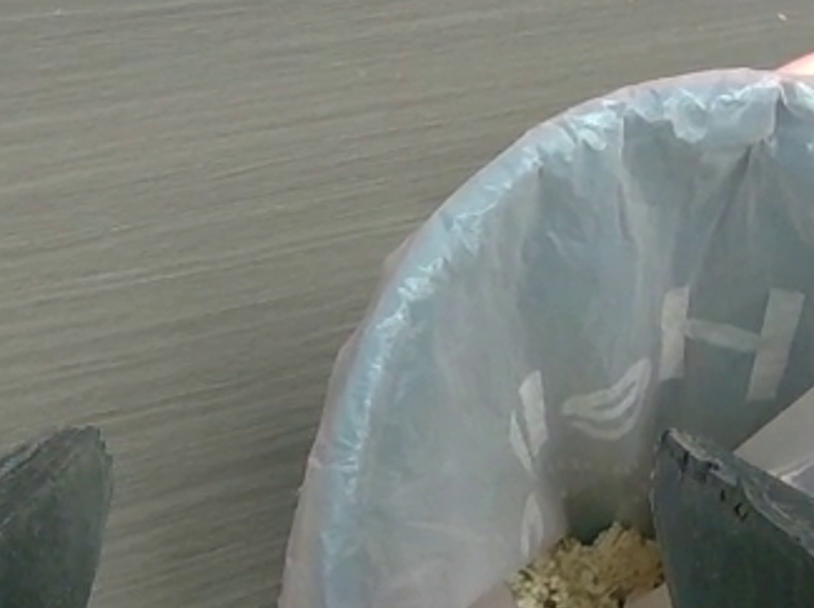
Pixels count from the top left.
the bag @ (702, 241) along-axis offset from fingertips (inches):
3.9
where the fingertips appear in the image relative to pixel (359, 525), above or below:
above
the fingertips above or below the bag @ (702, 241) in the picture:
below
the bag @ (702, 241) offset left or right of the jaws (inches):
right by 3.2
